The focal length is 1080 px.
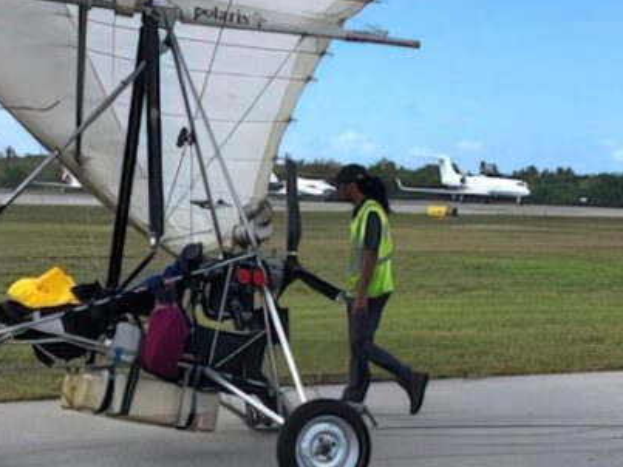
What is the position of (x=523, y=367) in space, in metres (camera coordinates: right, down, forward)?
(2.16, 1.36, 11.17)

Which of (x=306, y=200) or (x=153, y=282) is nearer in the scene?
(x=153, y=282)

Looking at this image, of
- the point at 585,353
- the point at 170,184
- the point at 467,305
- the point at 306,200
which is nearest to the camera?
the point at 170,184

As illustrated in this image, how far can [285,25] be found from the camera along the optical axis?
813 centimetres

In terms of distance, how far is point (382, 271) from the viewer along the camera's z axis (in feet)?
26.8

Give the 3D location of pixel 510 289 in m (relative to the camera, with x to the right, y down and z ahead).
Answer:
(3.59, 1.02, 19.73)

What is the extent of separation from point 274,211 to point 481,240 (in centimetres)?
2796

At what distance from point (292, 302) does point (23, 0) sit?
10664 millimetres

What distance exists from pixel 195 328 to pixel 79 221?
7073 mm

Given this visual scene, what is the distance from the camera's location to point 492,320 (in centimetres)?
1481

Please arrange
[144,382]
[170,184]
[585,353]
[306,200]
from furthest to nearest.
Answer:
[306,200] → [585,353] → [170,184] → [144,382]

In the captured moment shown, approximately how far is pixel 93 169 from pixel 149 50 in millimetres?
1300

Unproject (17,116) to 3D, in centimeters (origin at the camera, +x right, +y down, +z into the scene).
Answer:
(-206, -82, 752)

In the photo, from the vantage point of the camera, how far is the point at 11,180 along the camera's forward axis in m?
7.91

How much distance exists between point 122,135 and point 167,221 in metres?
0.72

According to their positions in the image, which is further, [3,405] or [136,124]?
[3,405]

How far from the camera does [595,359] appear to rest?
11.7 metres

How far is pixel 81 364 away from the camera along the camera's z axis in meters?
7.86

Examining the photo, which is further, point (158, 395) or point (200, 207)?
point (200, 207)

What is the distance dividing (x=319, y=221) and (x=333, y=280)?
22567mm

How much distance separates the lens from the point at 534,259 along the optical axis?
2773 cm

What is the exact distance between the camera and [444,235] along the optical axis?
38181 millimetres

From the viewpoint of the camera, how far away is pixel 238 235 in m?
7.17
